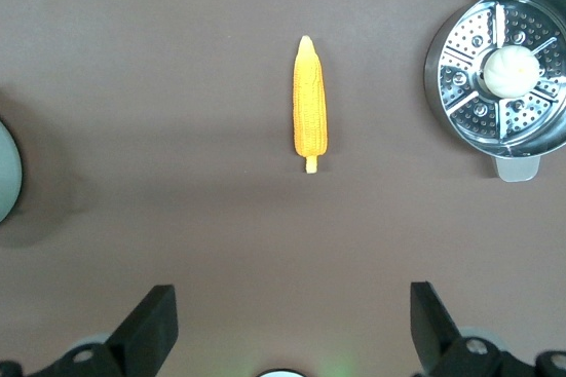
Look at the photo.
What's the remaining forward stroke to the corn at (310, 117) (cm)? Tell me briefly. About 43 centimeters.
